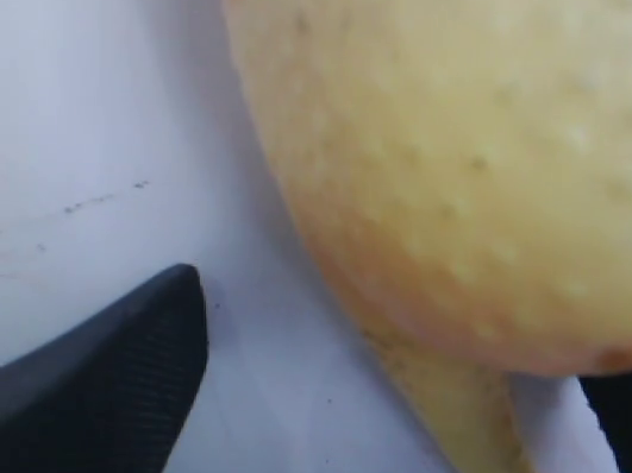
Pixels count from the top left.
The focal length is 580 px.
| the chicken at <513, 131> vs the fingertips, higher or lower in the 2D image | Higher |
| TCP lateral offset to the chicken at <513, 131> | Right 0.5 inches |
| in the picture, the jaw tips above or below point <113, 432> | Above |
